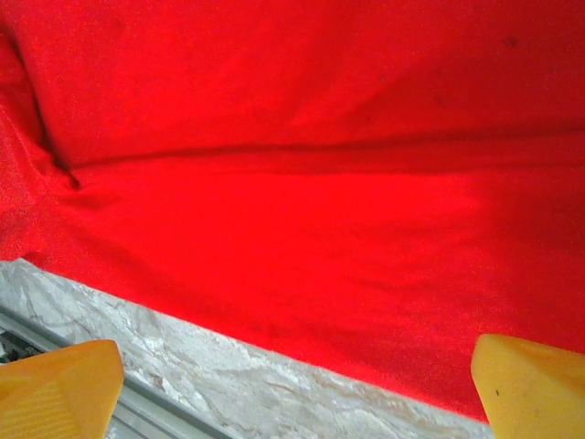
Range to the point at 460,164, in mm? Roughly 122 millimeters from the viewpoint.
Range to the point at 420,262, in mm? Roughly 142 millimeters from the viewpoint.
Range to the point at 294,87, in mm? Roughly 146 millimeters from the viewpoint.
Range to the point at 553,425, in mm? Roughly 67 millimeters from the viewpoint.
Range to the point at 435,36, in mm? Roughly 114 millimeters from the viewpoint.
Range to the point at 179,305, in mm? Roughly 236 millimeters from the viewpoint.
